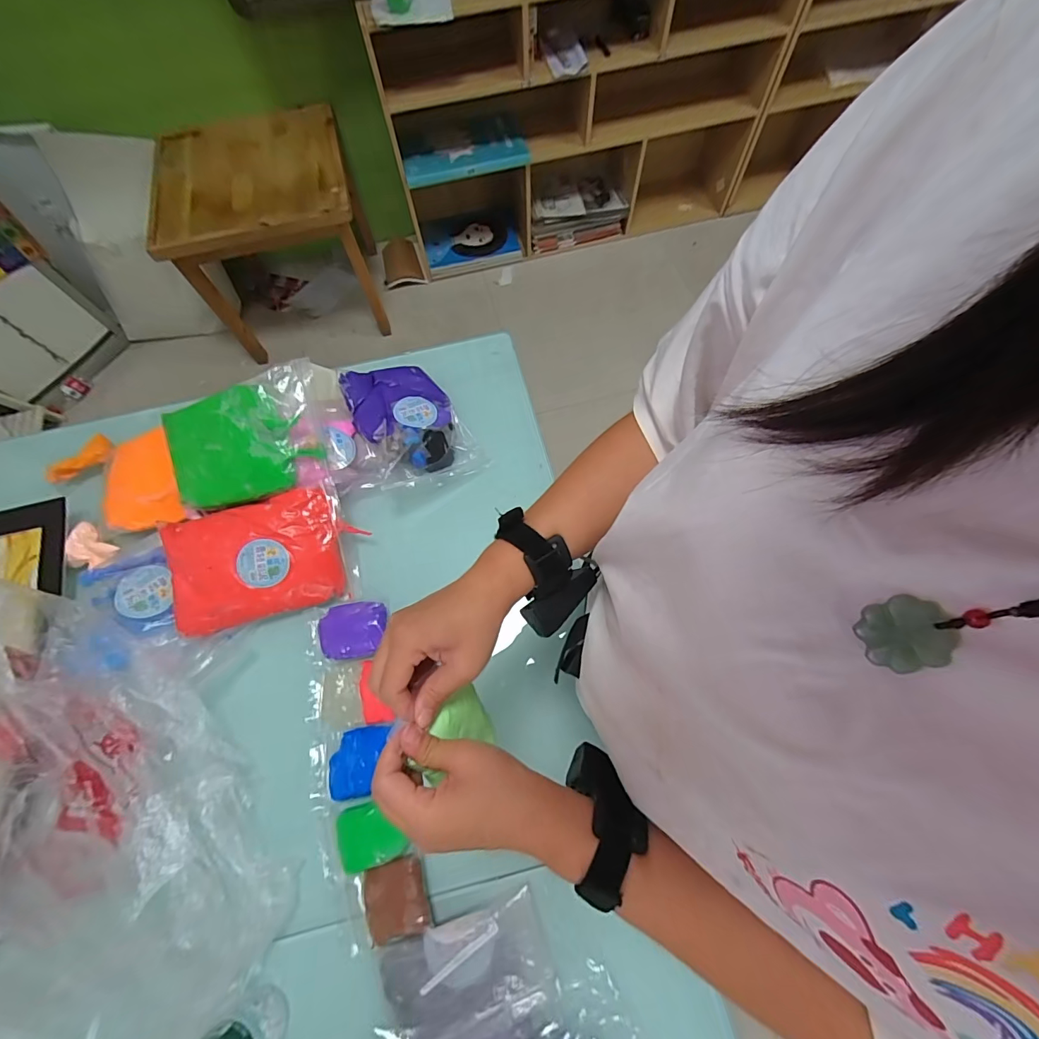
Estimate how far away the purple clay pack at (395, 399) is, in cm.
74.4
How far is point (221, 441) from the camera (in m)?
0.639
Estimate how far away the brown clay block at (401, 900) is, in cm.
52.1
